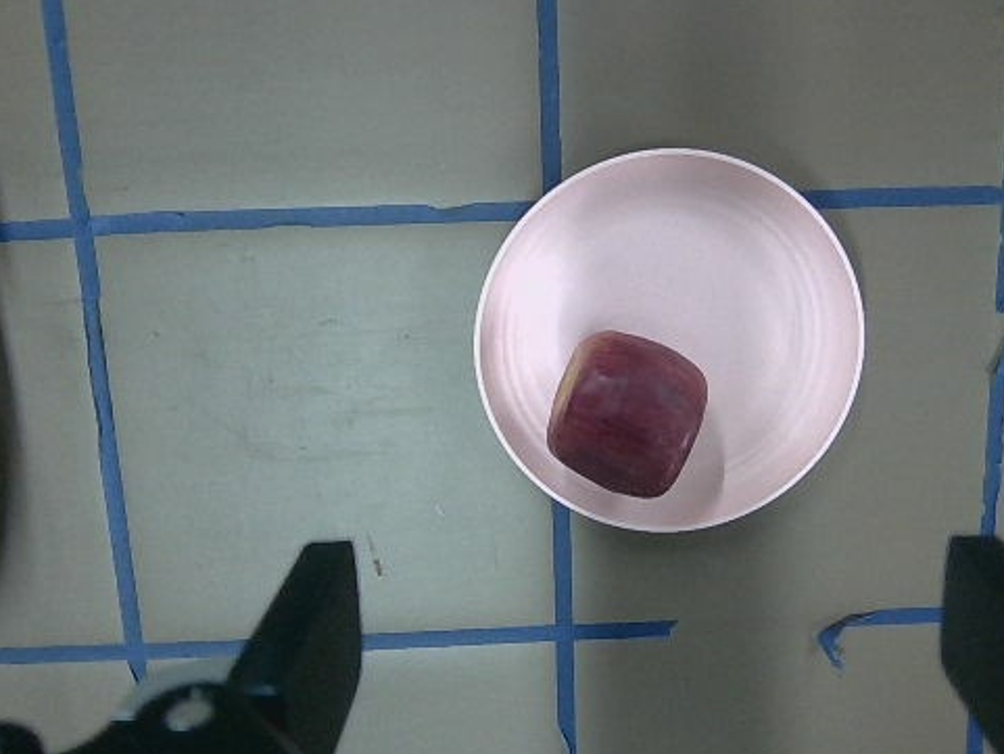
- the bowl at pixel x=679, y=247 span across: 20 centimetres
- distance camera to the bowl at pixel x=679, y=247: 51 centimetres
